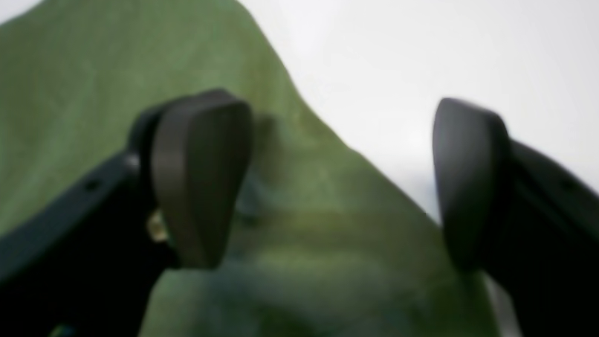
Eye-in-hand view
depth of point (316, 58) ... 5.8 inches
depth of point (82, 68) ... 6.2 inches
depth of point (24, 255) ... 2.5 inches
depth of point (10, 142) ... 6.3 inches
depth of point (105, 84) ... 6.1 inches
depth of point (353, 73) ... 5.5 inches
